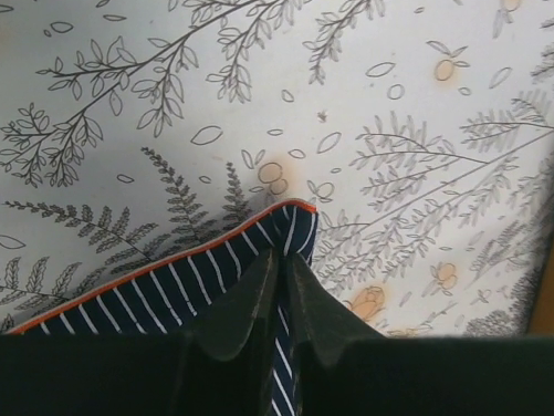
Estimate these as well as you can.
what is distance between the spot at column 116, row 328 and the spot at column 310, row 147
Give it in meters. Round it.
Approximately 0.09 meters.
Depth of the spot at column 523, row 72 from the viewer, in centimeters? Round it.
18 centimeters.
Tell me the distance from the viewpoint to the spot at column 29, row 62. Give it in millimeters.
It's roughly 118 millimeters from the lens.
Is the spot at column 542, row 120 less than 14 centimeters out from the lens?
no
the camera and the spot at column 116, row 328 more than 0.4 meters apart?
no
